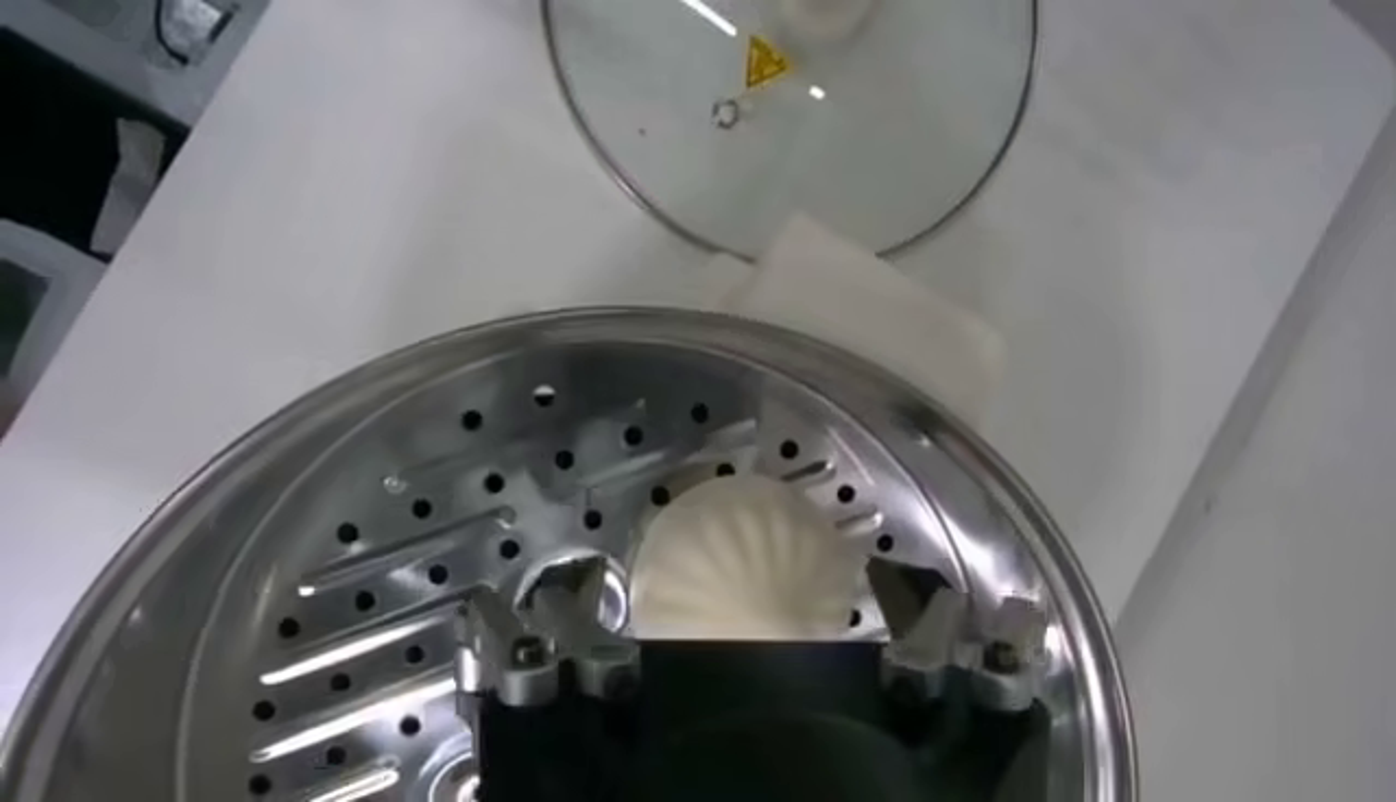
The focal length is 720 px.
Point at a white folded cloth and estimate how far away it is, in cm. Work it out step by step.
Pixel: (864, 306)
Edge pixels: (763, 260), (1003, 374)
Size in the image = √((1003 - 763)² + (374 - 260)²) = 266 px
Physical size ≈ 8.4 cm
Distance = focal length · physical size / size in the image = 720 · 8.4 / 266 = 22.7 cm
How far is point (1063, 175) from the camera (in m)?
0.44
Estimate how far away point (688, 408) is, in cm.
25.2
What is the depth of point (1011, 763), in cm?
13.4
